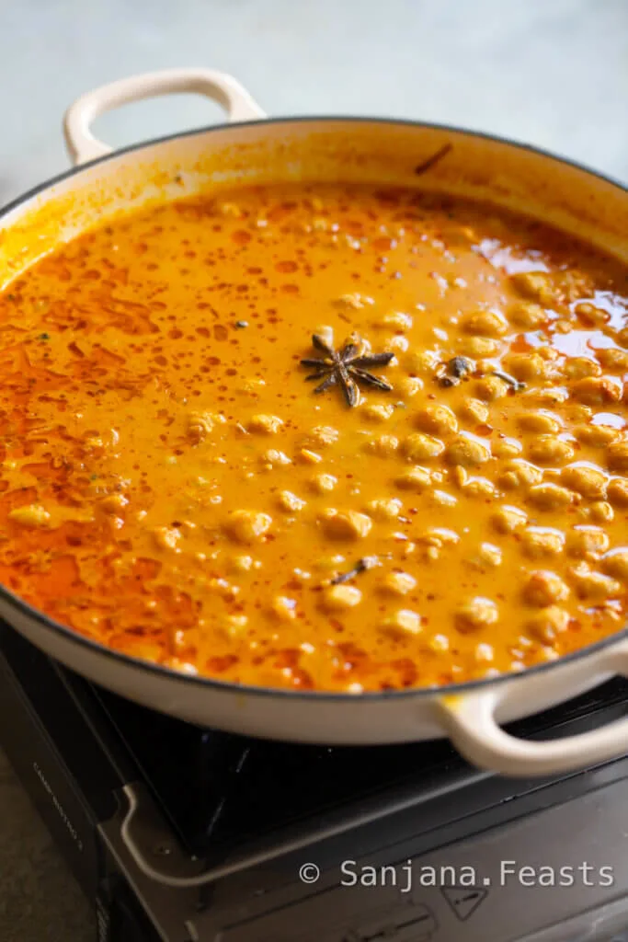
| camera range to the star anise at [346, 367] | 75 centimeters. |
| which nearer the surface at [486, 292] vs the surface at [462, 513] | The surface at [462, 513]. |
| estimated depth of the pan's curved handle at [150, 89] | 84 centimeters. |
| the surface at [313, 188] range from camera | 87 centimeters. |
